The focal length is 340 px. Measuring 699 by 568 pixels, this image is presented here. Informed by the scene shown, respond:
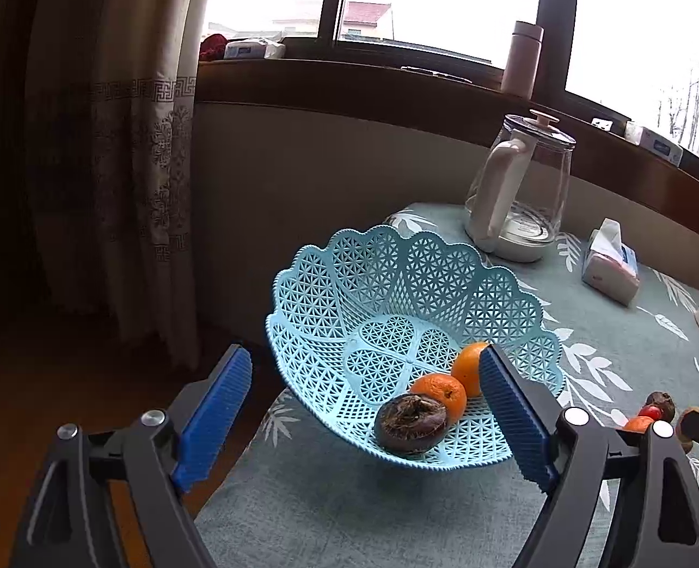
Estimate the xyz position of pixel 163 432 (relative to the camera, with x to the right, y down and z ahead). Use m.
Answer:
(-0.048, 0.039, 0.070)

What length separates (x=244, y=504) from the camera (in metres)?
0.156

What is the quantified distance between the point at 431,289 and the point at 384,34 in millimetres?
705

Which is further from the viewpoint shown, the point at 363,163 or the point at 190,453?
the point at 363,163

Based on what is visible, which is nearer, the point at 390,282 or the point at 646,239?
the point at 390,282

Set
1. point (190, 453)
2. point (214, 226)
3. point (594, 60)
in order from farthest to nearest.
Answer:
point (214, 226) > point (594, 60) > point (190, 453)

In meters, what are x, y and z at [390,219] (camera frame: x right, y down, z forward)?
(0.066, -0.105, 0.535)

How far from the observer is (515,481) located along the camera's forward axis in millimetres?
182

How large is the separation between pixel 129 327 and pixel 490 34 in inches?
54.24

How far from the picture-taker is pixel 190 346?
983 millimetres

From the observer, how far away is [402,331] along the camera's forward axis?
28.2 centimetres

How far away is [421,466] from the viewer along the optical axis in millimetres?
143

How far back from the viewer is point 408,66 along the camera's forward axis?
2.111 ft

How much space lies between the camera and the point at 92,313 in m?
1.134

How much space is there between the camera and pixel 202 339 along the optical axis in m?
1.093

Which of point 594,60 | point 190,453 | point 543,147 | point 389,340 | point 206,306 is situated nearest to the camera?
point 190,453

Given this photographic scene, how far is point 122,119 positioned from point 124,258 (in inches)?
16.37

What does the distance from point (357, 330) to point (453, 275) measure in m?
0.105

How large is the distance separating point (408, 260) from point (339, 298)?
0.250 feet

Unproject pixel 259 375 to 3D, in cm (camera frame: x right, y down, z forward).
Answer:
(-30.4, 31.3, 108.5)

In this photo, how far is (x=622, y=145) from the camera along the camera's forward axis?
461 millimetres

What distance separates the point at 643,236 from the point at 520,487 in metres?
0.675

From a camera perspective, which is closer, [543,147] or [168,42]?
[543,147]
